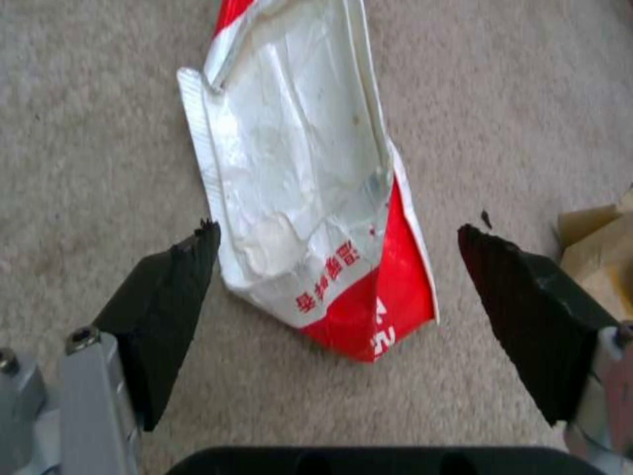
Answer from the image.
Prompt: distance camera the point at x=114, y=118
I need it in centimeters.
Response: 12.8 centimeters.

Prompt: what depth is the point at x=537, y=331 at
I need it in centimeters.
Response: 9.0 centimeters, roughly.

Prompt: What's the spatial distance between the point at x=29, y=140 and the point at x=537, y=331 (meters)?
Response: About 0.170 meters.

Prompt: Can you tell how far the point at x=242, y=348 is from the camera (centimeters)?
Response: Its depth is about 13.0 centimeters.

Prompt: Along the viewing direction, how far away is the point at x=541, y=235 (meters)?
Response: The depth is 0.275 meters.

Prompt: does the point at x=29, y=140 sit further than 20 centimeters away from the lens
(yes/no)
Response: No.

